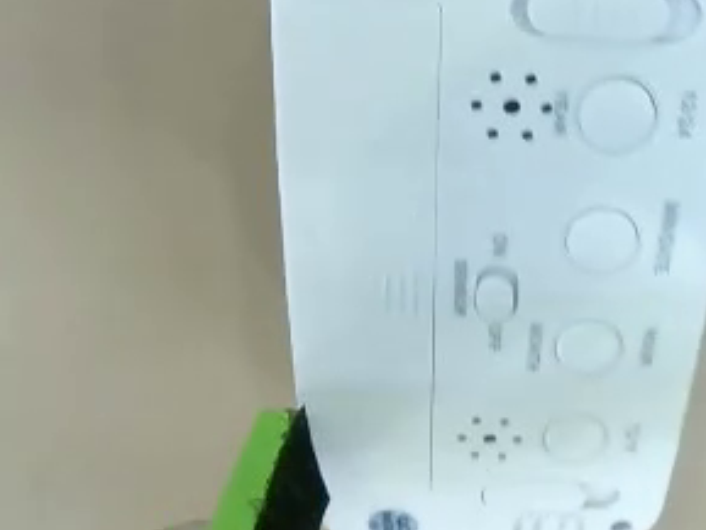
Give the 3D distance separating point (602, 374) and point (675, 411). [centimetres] That's roughly 1.7 cm.
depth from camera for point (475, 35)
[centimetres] The depth is 11.5 cm.
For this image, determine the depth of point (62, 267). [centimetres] 20.6 cm.
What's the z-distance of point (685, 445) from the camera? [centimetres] Depth: 21.4 cm.
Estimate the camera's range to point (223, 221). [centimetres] The depth is 19.3 cm.
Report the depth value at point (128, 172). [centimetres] It's 18.9 cm away.
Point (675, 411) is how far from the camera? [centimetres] It's roughly 14.7 cm from the lens.
